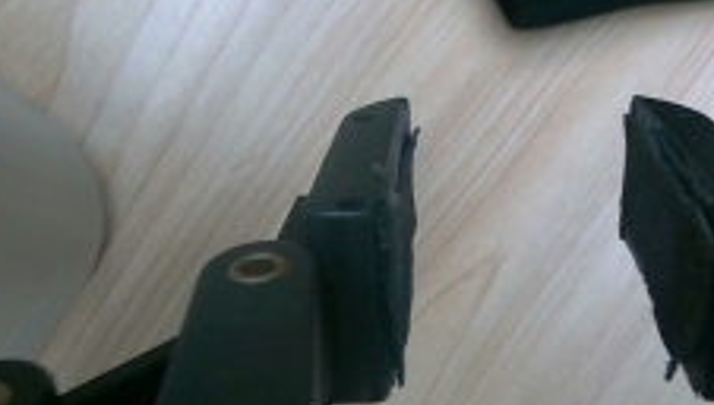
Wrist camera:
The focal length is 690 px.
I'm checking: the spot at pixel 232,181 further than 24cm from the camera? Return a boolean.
False
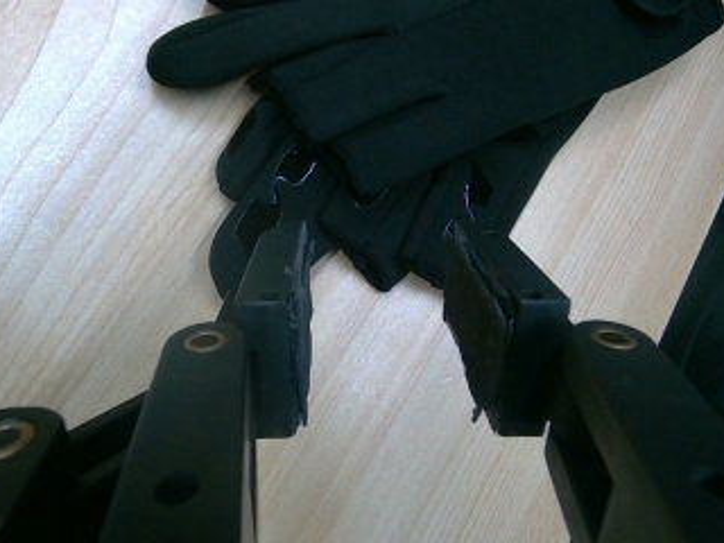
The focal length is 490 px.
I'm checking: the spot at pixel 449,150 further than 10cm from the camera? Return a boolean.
True
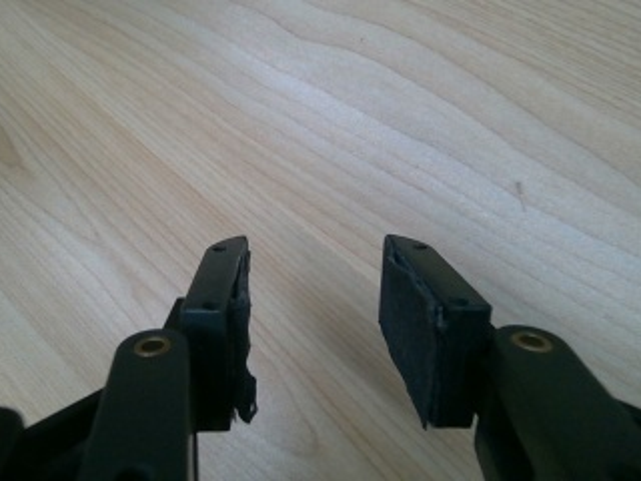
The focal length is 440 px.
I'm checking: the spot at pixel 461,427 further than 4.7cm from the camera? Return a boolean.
True
